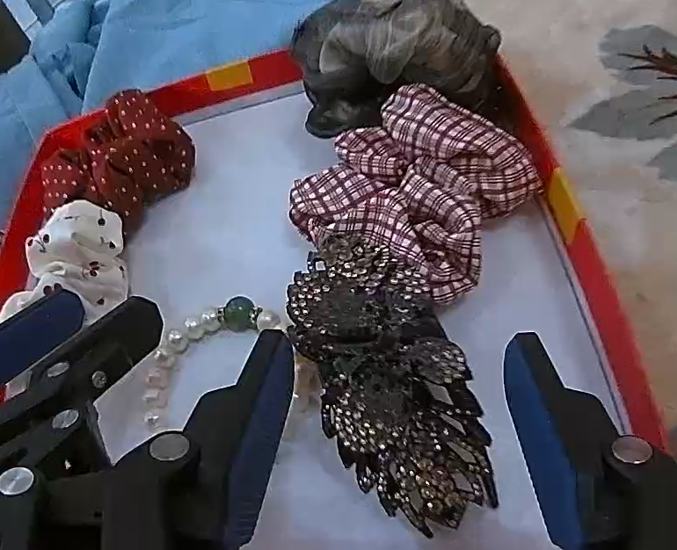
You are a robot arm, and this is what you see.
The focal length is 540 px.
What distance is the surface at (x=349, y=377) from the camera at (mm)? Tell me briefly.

It's about 141 mm away.

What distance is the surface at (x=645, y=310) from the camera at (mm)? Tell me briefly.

It's about 169 mm away.

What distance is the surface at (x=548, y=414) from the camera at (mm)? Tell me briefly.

It's about 88 mm away.

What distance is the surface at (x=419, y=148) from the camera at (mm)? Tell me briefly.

It's about 195 mm away.

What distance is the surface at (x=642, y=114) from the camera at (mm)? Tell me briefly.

It's about 214 mm away.

